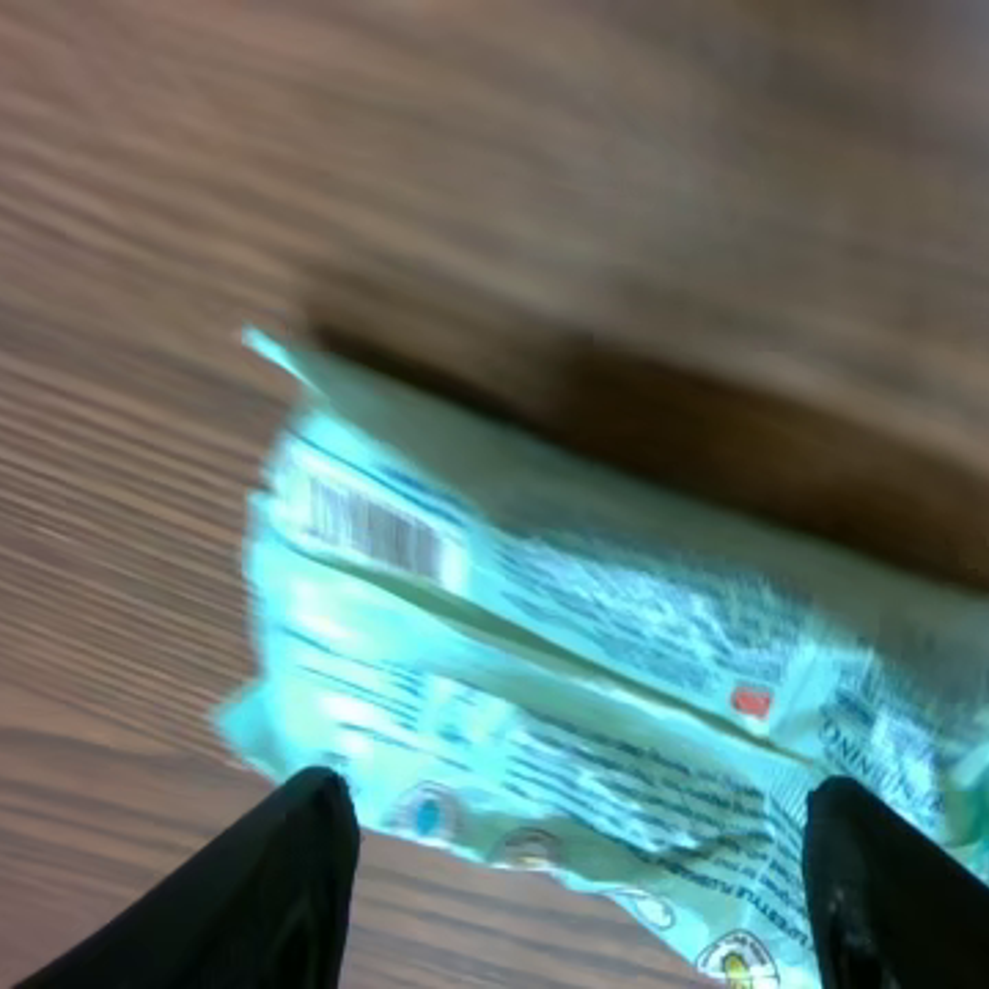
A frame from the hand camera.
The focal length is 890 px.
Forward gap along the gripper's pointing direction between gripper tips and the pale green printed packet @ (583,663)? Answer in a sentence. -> Along the tool axis, the pale green printed packet @ (583,663) sits beyond the tool tip by 3.4 centimetres.
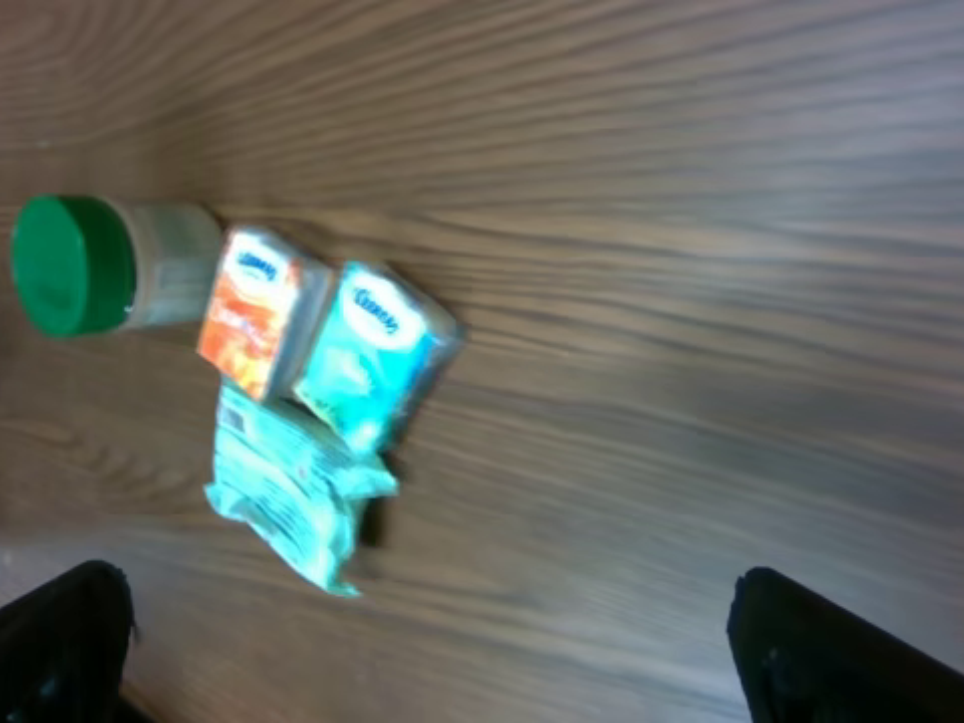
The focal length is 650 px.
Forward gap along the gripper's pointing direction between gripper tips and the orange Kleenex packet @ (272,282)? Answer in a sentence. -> Along the tool axis, the orange Kleenex packet @ (272,282) sits beyond the tool tip by 22.0 centimetres.
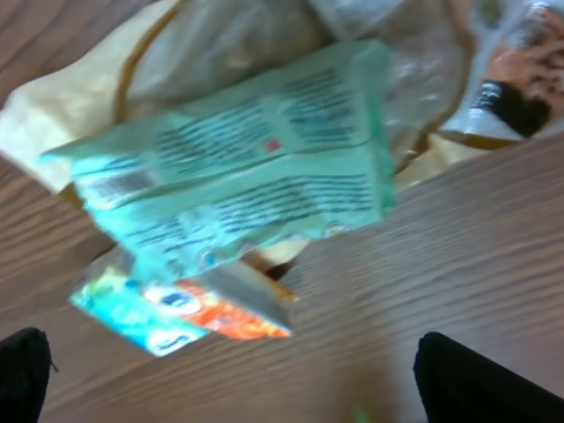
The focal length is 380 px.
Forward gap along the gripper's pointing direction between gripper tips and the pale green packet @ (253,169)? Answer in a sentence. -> Along the tool axis, the pale green packet @ (253,169) sits beyond the tool tip by 5.9 centimetres.
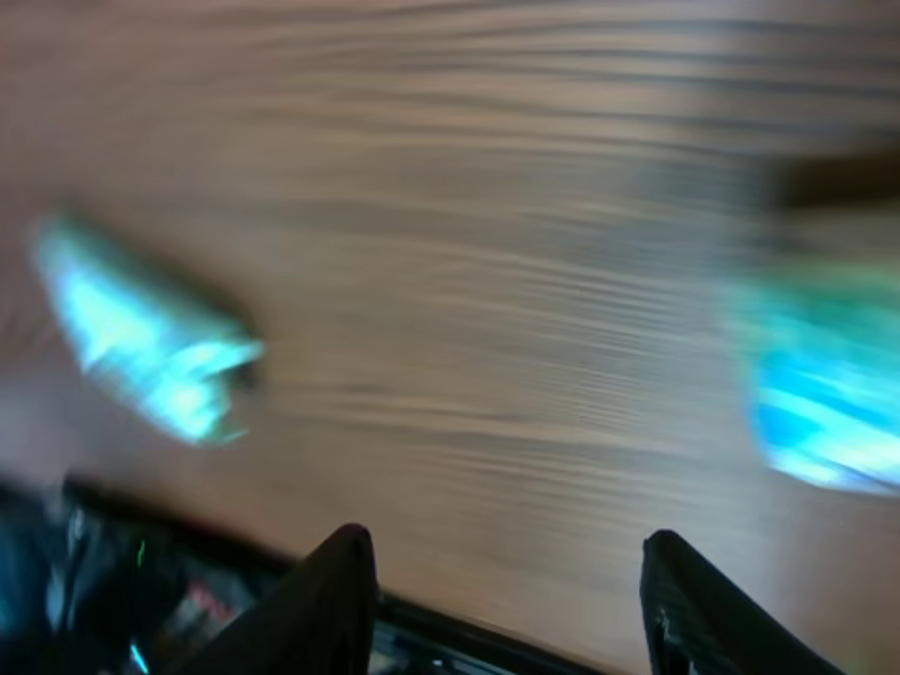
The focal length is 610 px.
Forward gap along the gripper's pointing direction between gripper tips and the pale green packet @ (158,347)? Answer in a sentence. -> Along the tool axis, the pale green packet @ (158,347) sits beyond the tool tip by 18.3 centimetres.
